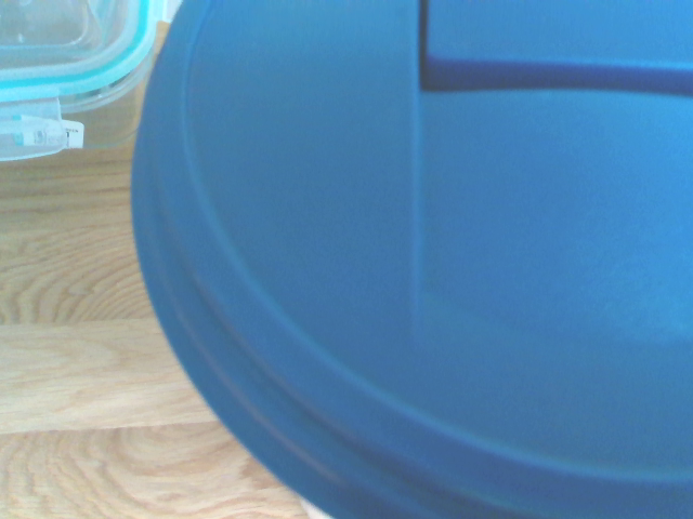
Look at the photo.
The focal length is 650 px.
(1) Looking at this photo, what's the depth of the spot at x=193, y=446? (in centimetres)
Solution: Its depth is about 28.0 cm.
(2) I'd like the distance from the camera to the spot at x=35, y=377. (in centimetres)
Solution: That's 29.2 cm.
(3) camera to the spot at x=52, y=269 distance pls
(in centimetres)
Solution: Roughly 31.6 cm from the viewpoint.
